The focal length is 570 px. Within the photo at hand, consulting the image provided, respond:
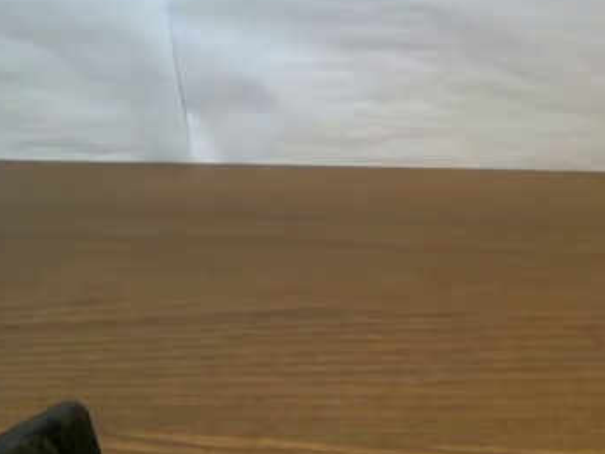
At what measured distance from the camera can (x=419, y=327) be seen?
390mm

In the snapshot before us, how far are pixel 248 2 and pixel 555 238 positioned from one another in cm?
36.6

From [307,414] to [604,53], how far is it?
45.3 centimetres

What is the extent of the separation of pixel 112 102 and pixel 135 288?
0.281 metres

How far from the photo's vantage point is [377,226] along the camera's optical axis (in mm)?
518

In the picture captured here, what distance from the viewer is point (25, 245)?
0.527 m

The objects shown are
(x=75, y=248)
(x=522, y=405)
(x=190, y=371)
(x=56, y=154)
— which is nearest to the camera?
(x=522, y=405)

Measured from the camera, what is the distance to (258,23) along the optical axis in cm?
58.5

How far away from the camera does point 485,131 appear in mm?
596

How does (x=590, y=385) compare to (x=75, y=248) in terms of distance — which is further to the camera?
(x=75, y=248)

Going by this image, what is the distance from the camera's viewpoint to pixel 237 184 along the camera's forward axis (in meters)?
0.614

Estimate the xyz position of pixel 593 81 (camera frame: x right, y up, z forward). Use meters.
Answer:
(0.291, 0.146, 0.551)

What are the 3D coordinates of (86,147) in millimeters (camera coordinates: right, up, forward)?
(-244, 89, 688)

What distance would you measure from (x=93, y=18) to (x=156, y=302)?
0.333 metres

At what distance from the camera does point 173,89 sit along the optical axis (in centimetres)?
63.5

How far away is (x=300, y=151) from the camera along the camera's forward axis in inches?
25.29

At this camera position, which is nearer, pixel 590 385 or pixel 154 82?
pixel 590 385

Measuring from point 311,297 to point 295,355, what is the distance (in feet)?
0.213

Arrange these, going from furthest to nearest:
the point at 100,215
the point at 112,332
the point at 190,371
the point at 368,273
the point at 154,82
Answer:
1. the point at 154,82
2. the point at 100,215
3. the point at 368,273
4. the point at 112,332
5. the point at 190,371

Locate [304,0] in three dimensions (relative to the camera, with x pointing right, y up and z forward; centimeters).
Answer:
(0.3, 21.6, 56.6)

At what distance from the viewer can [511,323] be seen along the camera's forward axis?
38.6cm

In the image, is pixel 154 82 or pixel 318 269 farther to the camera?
pixel 154 82

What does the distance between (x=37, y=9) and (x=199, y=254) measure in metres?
0.323
